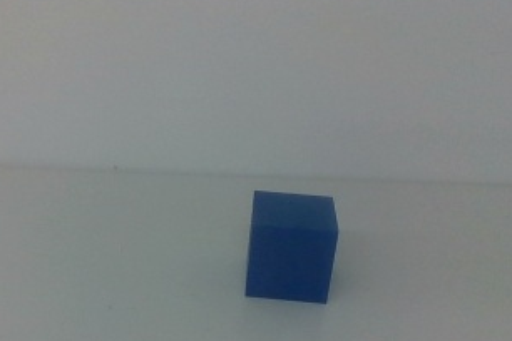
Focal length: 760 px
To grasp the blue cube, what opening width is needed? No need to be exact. Best guess: 5 cm.
